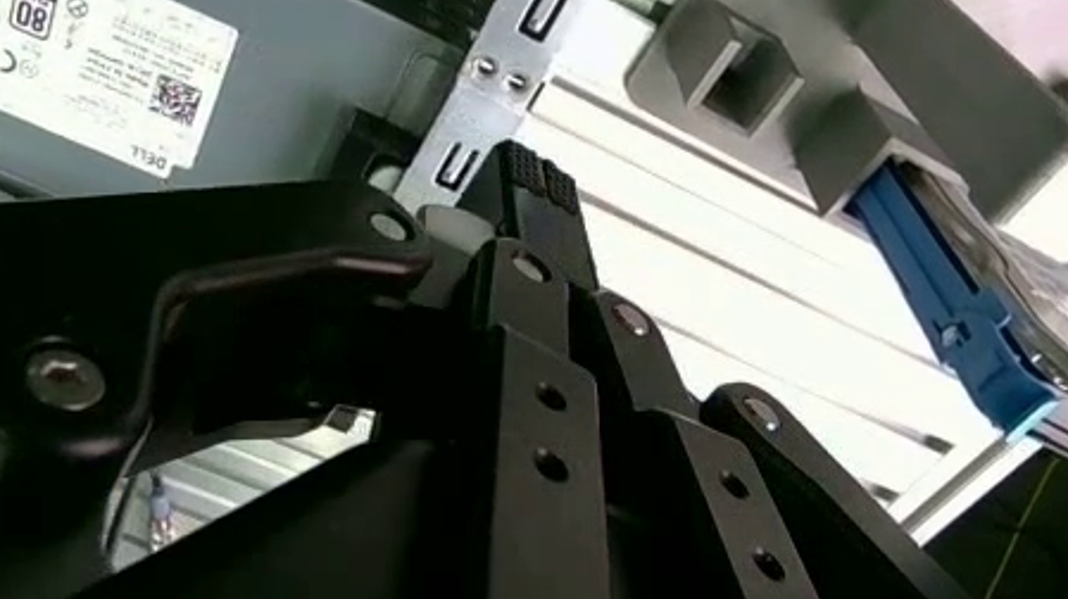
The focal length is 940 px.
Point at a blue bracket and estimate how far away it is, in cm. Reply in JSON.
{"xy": [966, 322], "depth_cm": 26.5}
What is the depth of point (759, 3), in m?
0.343
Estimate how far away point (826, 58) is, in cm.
35.2
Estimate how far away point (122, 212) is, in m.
0.093
